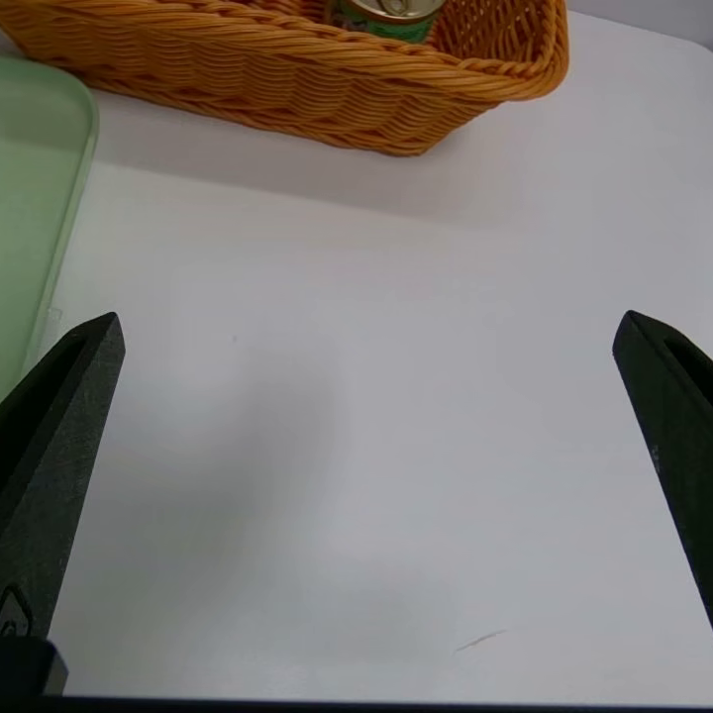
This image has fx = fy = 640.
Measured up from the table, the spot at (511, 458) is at 0.000 m.
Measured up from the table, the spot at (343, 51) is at 0.086 m.
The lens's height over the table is 0.268 m.
